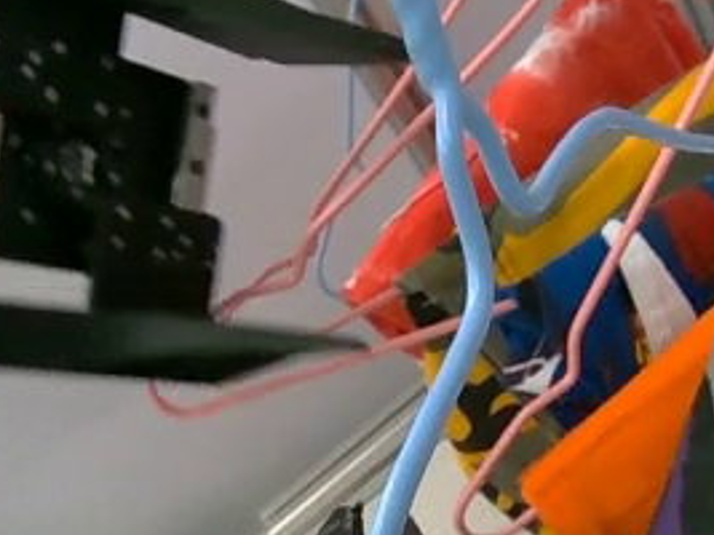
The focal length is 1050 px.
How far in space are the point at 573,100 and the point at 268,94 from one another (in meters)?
0.317

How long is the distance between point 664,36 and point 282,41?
1.243ft

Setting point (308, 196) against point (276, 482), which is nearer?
point (308, 196)

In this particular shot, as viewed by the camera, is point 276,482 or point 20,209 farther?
point 276,482

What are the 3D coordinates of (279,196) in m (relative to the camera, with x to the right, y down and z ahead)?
(-0.065, -0.058, 0.901)

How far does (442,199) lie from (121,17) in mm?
313

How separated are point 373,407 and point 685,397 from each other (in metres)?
0.631

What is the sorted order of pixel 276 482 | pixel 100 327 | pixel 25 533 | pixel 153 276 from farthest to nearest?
pixel 276 482, pixel 25 533, pixel 153 276, pixel 100 327

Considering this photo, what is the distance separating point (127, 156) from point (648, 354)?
22.5 centimetres

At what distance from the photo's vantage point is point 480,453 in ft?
1.710

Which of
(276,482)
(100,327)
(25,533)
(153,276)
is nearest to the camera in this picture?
(100,327)

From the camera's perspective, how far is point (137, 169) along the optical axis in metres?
0.365

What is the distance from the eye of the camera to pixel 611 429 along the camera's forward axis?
0.375m

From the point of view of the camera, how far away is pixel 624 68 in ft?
2.079

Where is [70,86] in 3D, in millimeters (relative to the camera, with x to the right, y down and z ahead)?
(-89, -55, 336)

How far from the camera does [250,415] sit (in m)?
0.950

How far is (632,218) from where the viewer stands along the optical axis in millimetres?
436

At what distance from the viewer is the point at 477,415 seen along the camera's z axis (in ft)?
1.660

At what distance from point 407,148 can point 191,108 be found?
1.542ft

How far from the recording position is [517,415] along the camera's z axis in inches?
18.87

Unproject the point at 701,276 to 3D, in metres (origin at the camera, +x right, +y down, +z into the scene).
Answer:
(0.143, 0.004, 0.432)

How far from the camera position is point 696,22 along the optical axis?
0.994 meters

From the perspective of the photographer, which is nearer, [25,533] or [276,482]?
[25,533]
